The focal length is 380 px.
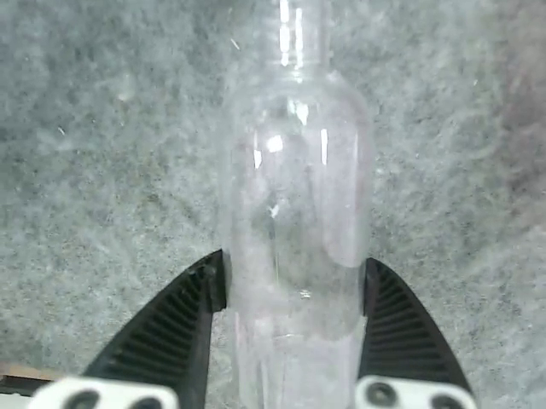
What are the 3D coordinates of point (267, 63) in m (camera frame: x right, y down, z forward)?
(-0.005, -0.051, 0.139)

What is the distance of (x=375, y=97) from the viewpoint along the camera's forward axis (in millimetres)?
150

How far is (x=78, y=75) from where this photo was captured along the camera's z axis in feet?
0.465

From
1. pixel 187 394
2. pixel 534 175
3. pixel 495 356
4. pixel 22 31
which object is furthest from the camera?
pixel 495 356

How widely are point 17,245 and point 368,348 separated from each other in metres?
0.155

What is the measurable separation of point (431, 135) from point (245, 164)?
7.7 cm

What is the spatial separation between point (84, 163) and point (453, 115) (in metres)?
0.148

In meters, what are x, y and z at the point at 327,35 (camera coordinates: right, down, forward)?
(0.017, -0.062, 0.141)

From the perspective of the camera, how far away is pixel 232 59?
14.2cm

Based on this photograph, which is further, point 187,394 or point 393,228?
point 393,228

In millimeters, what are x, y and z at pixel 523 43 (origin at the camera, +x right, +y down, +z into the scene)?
(93, -62, 147)

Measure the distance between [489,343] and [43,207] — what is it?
0.215m

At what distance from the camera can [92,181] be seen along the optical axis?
0.156 metres

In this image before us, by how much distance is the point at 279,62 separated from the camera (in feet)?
0.450

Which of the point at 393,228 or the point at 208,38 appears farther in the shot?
the point at 393,228

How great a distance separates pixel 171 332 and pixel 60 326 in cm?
12.0

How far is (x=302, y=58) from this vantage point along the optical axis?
0.450 feet

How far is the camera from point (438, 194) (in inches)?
6.48

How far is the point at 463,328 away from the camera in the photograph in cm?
18.8

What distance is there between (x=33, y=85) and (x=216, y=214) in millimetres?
83

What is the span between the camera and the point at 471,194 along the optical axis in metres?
0.165

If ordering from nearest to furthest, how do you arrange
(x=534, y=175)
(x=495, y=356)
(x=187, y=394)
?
(x=187, y=394), (x=534, y=175), (x=495, y=356)

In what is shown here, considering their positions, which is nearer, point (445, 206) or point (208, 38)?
point (208, 38)
